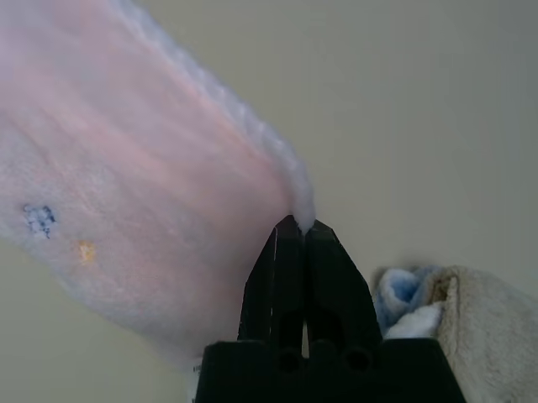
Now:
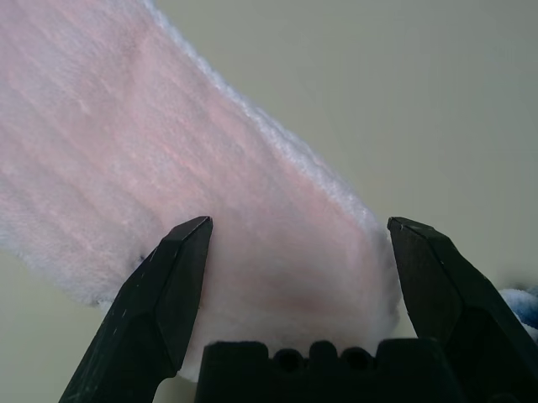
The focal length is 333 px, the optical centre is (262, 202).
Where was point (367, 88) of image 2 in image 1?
[307, 77]
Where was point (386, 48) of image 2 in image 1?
[334, 38]
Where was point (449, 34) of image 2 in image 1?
[401, 30]
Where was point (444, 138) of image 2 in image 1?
[374, 131]
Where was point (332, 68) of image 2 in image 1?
[275, 55]
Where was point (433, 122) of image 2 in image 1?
[367, 115]
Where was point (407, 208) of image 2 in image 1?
[326, 192]
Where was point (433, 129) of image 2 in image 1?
[365, 121]
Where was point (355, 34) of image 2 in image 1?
[304, 22]
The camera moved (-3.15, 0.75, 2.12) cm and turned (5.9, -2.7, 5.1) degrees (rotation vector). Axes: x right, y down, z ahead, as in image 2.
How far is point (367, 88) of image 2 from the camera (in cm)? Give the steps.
In image 1: (307, 77)
Lens distortion: small
With the camera's turn undone = (307, 77) rotated by (-5.9, 2.7, -5.1) degrees = (312, 110)
Parallax in x = 312 − 367 = -55 px
Pixels from centre = 312 − 262 = 50 px
Depth = (focal length × move right − pixels from centre × move ahead) ÷ parallax = (333 × (-3.15) − 50 × 2.12) ÷ (-55) = (-1048.95 − 106) ÷ (-55) = -1154.95 ÷ (-55) = 21.0 cm
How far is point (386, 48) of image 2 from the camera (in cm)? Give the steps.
In image 1: (334, 38)
Lens distortion: small
With the camera's turn undone = (334, 38) rotated by (-5.9, 2.7, -5.1) degrees = (334, 71)
Parallax in x = 334 − 386 = -52 px
Pixels from centre = 334 − 262 = 72 px
Depth = (focal length × move right − pixels from centre × move ahead) ÷ parallax = (333 × (-3.15) − 72 × 2.12) ÷ (-52) = (-1048.95 − 152.64) ÷ (-52) = -1201.59 ÷ (-52) = 23.1 cm
